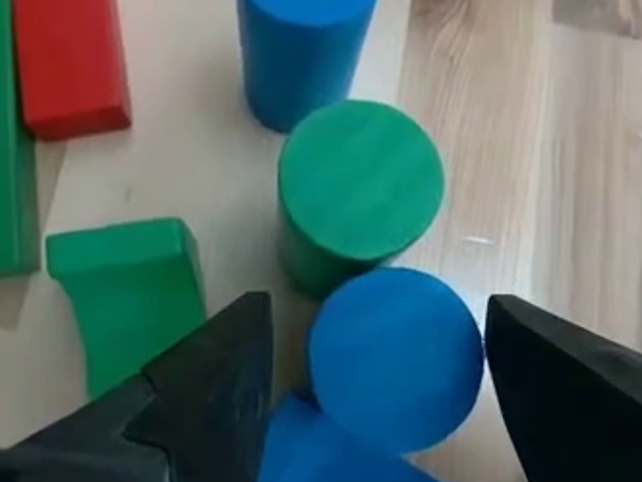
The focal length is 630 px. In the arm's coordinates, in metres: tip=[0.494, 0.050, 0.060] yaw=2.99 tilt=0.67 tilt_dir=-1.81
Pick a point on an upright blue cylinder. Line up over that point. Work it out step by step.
Upright blue cylinder: at (397, 361)
Spot straight below the gripper: (399, 317)
Offset right in the image: about -0.001 m
Offset up in the image: about -0.007 m
Image right, in the arm's axes = (cos(yaw), sin(yaw)) = (cos(2.99), sin(2.99)) = (-0.989, 0.151)
Image up, in the arm's axes = (-sin(yaw), cos(yaw)) = (-0.151, -0.989)
Move = offset right * image right + offset up * image up = -0.001 * (-0.989, 0.151) + (-0.007) * (-0.151, -0.989) = (0.002, 0.007) m
Target = tip + move = (0.494, 0.050) + (0.002, 0.007) = (0.496, 0.057) m
Length of the move = sqrt(0.002^2 + 0.007^2) = 0.007 m
Lined up to begin with (within 0.02 m)? 0.007 < 0.02, so yes
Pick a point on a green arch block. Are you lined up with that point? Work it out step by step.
Green arch block: at (130, 297)
Spot straight below the gripper: (399, 317)
Offset right in the image: about -0.056 m
Offset up in the image: about 0.010 m
Image right, in the arm's axes = (cos(yaw), sin(yaw)) = (cos(2.99), sin(2.99)) = (-0.989, 0.151)
Image up, in the arm's axes = (-sin(yaw), cos(yaw)) = (-0.151, -0.989)
Move = offset right * image right + offset up * image up = -0.056 * (-0.989, 0.151) + 0.010 * (-0.151, -0.989) = (0.054, -0.018) m
Target = tip + move = (0.494, 0.050) + (0.054, -0.018) = (0.548, 0.032) m
Length of the move = sqrt(0.054^2 + (-0.018)^2) = 0.057 m
Lined up (within 0.02 m)? 0.057 >= 0.02, so no
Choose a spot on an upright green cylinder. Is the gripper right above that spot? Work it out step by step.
Upright green cylinder: at (362, 190)
Spot straight below the gripper: (399, 317)
Offset right in the image: about -0.007 m
Offset up in the image: about 0.022 m
Image right, in the arm's axes = (cos(yaw), sin(yaw)) = (cos(2.99), sin(2.99)) = (-0.989, 0.151)
Image up, in the arm's axes = (-sin(yaw), cos(yaw)) = (-0.151, -0.989)
Move = offset right * image right + offset up * image up = -0.007 * (-0.989, 0.151) + 0.022 * (-0.151, -0.989) = (0.004, -0.023) m
Target = tip + move = (0.494, 0.050) + (0.004, -0.023) = (0.498, 0.027) m
Length of the move = sqrt(0.004^2 + (-0.023)^2) = 0.023 m
Lined up (within 0.02 m)? 0.023 >= 0.02, so no
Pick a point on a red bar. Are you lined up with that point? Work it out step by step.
Red bar: at (64, 26)
Spot straight below the gripper: (399, 317)
Offset right in the image: about -0.080 m
Offset up in the image: about 0.080 m
Image right, in the arm's axes = (cos(yaw), sin(yaw)) = (cos(2.99), sin(2.99)) = (-0.989, 0.151)
Image up, in the arm's axes = (-sin(yaw), cos(yaw)) = (-0.151, -0.989)
Move = offset right * image right + offset up * image up = -0.080 * (-0.989, 0.151) + 0.080 * (-0.151, -0.989) = (0.067, -0.091) m
Target = tip + move = (0.494, 0.050) + (0.067, -0.091) = (0.561, -0.041) m
Length of the move = sqrt(0.067^2 + (-0.091)^2) = 0.113 m
Lined up (within 0.02 m)? 0.113 >= 0.02, so no
